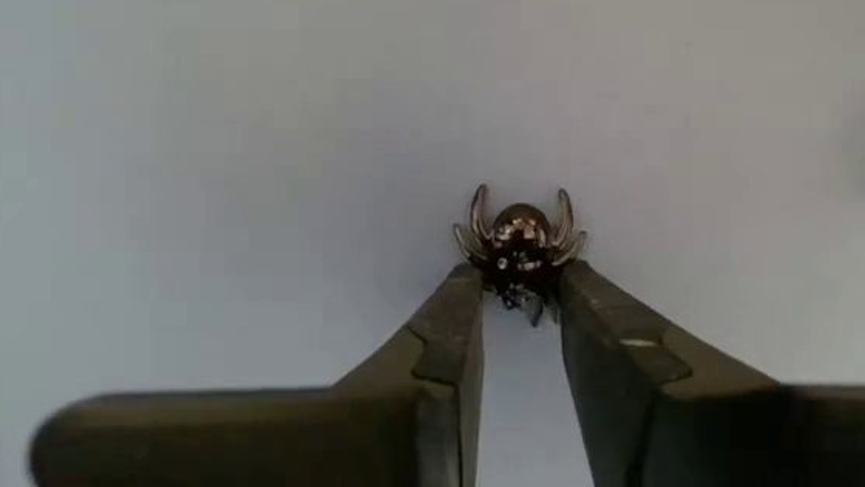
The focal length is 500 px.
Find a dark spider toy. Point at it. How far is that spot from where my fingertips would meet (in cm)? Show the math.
Where the fingertips would meet: at (516, 296), depth: about 10.9 cm
Dark spider toy: at (518, 249), depth: about 9.5 cm
Forward = object depth - fingertip depth = 9.5 - 10.9 = -1.4 cm
Right of the fingertips: about -0.1 cm
Down from the fingertips: about -1.1 cm
Distance = sqrt(forward^2 + right^2 + down^2) = sqrt((-1.4)^2 + (-0.1)^2 + (-1.1)^2) = 1.8 cm
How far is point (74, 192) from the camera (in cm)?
9.3
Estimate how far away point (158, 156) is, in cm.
9.2
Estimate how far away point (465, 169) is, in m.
0.095
